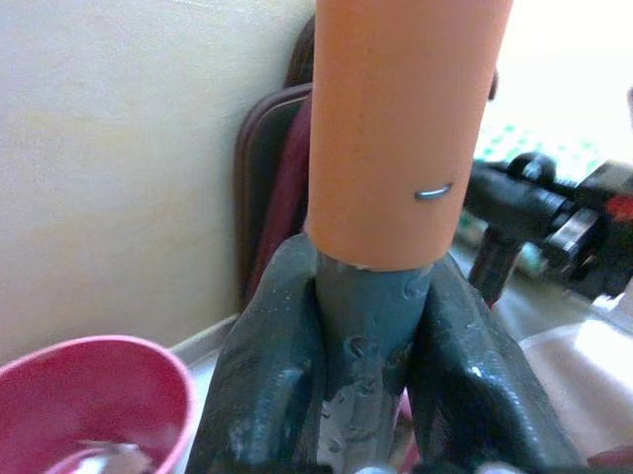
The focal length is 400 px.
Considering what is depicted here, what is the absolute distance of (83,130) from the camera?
0.50 meters

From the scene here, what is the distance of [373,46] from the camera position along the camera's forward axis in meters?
0.05

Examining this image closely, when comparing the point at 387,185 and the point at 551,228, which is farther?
the point at 551,228

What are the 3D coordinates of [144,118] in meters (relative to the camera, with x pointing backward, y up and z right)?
(-0.539, 0.159, -0.237)

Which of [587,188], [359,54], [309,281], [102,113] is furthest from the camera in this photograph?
[102,113]

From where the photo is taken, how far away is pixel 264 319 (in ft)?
0.22

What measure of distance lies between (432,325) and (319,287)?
1.9cm

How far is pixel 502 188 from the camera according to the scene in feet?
0.68

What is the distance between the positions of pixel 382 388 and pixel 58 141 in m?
0.55

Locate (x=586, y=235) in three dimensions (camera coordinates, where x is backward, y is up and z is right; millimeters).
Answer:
(-179, 0, 118)

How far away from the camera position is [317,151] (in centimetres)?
6.0

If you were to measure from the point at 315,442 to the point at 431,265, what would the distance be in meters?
0.04

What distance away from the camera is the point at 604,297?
19.1cm

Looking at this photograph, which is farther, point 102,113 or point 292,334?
point 102,113

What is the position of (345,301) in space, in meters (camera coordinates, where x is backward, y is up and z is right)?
(-0.064, -0.010, 0.004)

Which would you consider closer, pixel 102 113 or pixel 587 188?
pixel 587 188

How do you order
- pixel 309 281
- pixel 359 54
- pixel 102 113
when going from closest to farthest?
pixel 359 54, pixel 309 281, pixel 102 113

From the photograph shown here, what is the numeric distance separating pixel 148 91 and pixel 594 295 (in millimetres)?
532

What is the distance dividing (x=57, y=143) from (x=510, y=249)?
51.5 cm

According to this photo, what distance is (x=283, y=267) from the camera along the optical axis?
0.08m

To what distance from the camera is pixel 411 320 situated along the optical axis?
0.07 meters

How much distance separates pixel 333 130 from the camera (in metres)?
0.06

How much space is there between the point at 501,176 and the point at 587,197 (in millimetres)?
41
